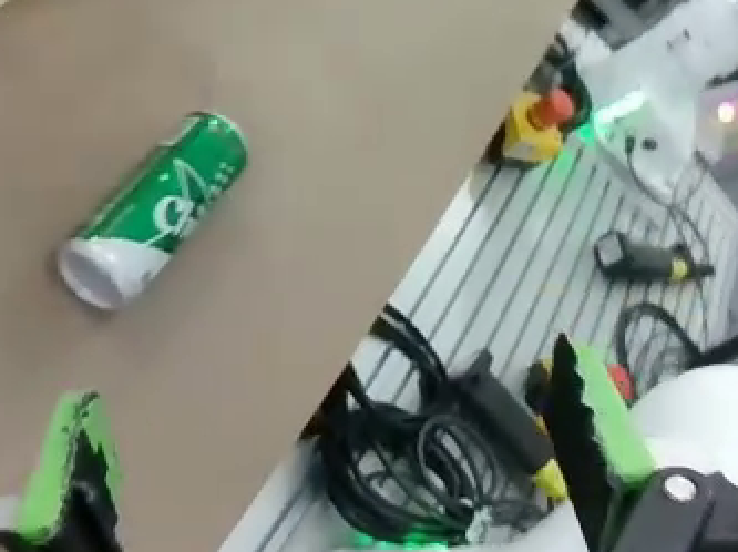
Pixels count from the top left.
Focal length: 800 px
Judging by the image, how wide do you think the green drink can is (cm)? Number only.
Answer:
4.6
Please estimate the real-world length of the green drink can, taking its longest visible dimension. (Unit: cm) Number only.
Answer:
14.2
